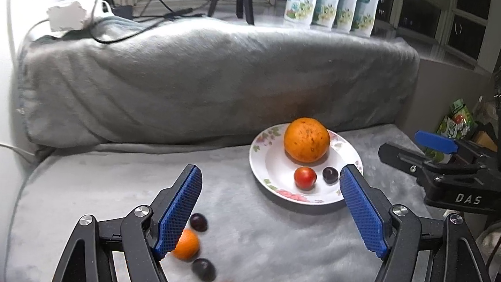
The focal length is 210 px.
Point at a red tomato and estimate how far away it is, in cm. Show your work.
Location: (305, 177)
Edges: (293, 179), (316, 179)
Apparent span = 316 - 293 = 23 px
Actual span ≈ 3.3 cm
Distance from the camera = focal length * actual span / apparent span = 210 * 3.3 / 23 = 30.1 cm
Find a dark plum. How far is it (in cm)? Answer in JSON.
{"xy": [330, 175], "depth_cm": 30.7}
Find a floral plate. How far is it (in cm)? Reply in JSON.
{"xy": [271, 157], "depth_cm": 34.0}
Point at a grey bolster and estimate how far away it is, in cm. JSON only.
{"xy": [219, 80], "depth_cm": 29.1}
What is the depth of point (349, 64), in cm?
35.9
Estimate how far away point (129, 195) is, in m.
0.242
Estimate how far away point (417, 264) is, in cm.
18.1
